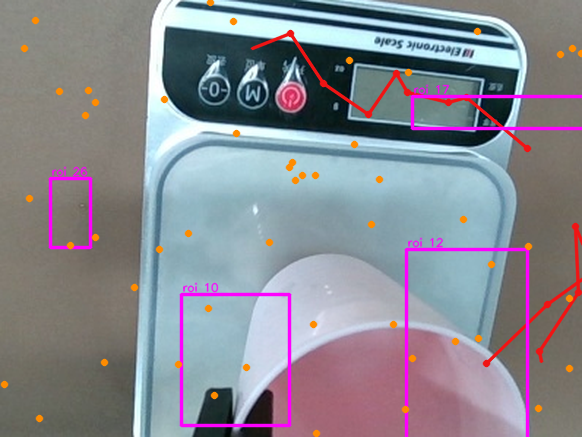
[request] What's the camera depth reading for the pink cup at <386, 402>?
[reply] 19.5 cm
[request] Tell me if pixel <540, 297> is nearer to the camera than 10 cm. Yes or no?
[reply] No
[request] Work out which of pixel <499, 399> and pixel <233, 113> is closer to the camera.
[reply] Pixel <499, 399>
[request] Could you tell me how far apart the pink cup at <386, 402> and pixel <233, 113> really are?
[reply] 11.8 cm
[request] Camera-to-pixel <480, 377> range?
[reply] 15.5 cm
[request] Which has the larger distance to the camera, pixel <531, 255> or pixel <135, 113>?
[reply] Pixel <531, 255>
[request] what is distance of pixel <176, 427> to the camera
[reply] 23.3 cm
